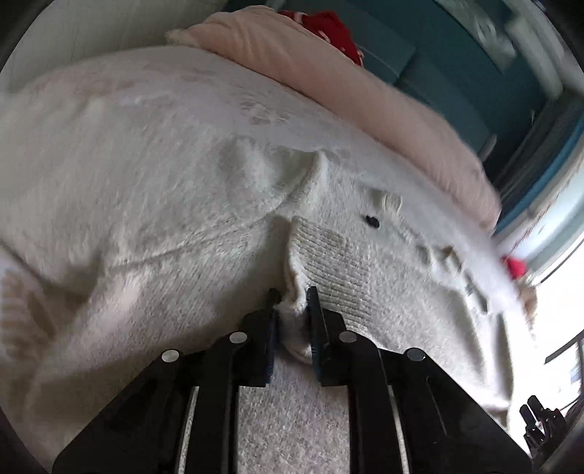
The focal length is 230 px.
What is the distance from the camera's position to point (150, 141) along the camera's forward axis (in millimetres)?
129

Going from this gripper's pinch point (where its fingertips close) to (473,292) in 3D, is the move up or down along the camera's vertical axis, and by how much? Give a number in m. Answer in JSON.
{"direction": "down", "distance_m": 0.059}

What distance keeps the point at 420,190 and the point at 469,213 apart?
2.244 feet

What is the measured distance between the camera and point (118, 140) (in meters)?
0.112

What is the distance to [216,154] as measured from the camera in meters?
0.157

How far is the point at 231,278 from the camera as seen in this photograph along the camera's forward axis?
4.13 inches

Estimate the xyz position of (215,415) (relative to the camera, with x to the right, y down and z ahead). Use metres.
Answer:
(-0.020, 0.046, 0.041)

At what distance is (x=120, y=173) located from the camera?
3.98 inches

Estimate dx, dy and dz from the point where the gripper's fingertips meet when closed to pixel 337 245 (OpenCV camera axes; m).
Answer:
(0.033, -0.028, 0.027)

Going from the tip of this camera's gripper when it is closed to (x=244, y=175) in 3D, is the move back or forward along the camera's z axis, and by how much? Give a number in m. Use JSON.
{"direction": "forward", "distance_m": 0.028}

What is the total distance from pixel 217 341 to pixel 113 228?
0.073 meters

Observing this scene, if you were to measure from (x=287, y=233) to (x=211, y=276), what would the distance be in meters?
0.061

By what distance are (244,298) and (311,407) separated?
0.062m

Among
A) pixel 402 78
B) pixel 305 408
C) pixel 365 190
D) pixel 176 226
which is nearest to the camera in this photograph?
pixel 305 408

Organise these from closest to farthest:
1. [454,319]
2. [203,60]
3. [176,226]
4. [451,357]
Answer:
[176,226], [451,357], [454,319], [203,60]

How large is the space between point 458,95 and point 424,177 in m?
1.186

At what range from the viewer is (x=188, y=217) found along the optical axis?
0.366ft

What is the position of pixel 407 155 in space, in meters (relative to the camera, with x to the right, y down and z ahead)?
(0.366, -0.257, 0.608)

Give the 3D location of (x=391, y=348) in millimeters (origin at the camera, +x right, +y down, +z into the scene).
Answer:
(66, 74, 124)

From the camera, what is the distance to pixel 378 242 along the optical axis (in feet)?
0.645

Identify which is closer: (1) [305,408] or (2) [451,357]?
(1) [305,408]

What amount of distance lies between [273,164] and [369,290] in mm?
129

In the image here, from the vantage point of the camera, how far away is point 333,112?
0.514 metres

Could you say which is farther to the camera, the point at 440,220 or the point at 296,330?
the point at 440,220

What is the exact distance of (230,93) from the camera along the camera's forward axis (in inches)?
10.15

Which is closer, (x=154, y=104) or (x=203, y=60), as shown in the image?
(x=154, y=104)

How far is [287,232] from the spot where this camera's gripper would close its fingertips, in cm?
4.0
